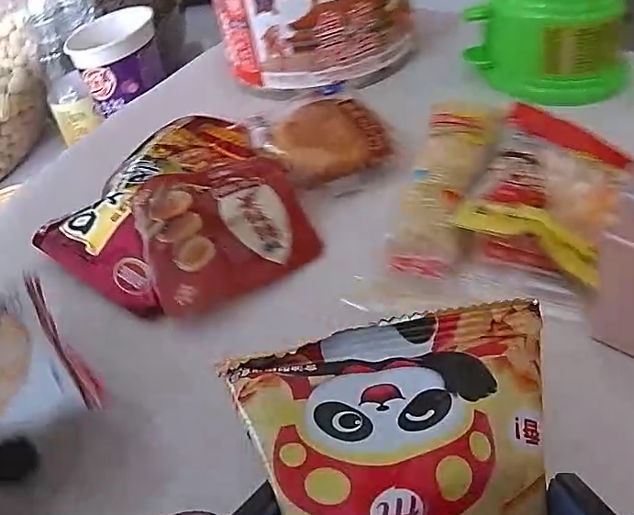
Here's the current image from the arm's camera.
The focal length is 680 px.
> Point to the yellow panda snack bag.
(405,440)
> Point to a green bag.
I don't see a green bag.
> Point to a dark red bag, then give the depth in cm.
(194,238), 28.6 cm
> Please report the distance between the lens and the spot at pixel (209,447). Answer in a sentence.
The spot at pixel (209,447) is at a depth of 23.0 cm.
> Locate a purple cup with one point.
(120,59)
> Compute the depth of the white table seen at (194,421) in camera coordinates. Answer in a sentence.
Looking through the camera, the white table seen at (194,421) is about 24.0 cm away.
